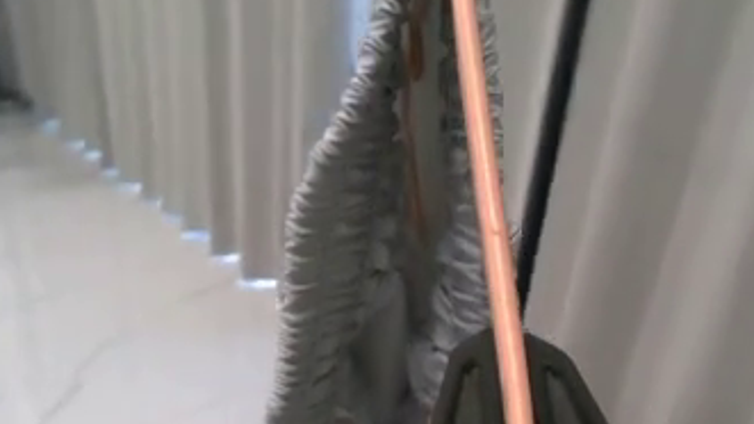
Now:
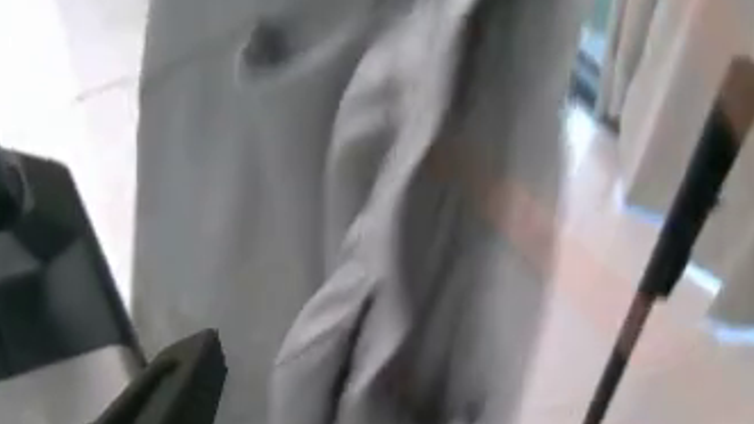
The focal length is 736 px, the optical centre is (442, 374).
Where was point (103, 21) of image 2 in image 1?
out of view
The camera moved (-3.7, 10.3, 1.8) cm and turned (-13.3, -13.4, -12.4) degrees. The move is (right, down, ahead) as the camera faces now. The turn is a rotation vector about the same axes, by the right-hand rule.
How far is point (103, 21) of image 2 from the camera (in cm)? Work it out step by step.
Same point in image 1: out of view, so can't triangulate
Depth by eye ≈ 205.9 cm
